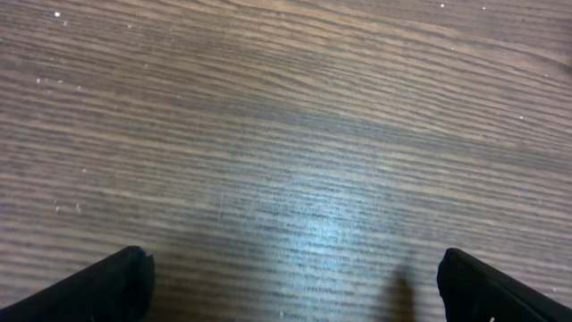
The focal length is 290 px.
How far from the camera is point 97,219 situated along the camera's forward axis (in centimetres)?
10.5

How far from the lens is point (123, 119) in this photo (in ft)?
0.395

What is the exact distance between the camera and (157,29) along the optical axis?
0.140 meters

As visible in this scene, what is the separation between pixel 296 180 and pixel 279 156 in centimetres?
1.3

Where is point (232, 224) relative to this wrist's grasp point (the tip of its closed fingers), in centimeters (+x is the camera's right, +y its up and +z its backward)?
(-2.0, 1.0, -1.5)

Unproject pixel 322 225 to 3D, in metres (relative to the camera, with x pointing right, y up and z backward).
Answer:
(0.014, -0.025, -0.114)

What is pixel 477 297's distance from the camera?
0.076m

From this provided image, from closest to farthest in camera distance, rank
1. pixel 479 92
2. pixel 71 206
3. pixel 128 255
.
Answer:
pixel 128 255
pixel 71 206
pixel 479 92

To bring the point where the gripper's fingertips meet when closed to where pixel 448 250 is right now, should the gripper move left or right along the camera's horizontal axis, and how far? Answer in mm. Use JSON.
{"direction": "right", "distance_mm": 52}

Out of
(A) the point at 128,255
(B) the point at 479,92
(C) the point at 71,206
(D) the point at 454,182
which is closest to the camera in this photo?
(A) the point at 128,255

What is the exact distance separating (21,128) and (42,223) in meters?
0.041

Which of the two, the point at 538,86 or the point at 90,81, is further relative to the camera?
the point at 538,86

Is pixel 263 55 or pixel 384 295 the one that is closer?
pixel 384 295

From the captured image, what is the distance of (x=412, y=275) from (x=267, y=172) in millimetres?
70

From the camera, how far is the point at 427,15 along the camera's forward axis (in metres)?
0.172

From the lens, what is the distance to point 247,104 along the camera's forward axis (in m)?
0.131

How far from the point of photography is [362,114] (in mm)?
137

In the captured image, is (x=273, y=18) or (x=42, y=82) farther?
(x=273, y=18)

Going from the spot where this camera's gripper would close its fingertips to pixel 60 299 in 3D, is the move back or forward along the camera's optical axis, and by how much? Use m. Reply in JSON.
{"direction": "back", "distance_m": 0.034}

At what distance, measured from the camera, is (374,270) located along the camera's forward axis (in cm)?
11.1

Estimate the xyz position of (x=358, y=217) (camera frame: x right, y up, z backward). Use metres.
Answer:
(0.029, -0.023, -0.118)

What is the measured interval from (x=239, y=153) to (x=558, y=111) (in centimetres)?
17.2

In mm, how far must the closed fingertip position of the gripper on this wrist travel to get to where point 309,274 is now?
17

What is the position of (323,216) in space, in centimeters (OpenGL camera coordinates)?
(1.4, -2.2, -11.6)

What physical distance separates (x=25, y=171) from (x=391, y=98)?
158mm

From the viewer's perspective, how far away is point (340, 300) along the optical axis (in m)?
0.105

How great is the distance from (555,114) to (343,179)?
0.421 ft
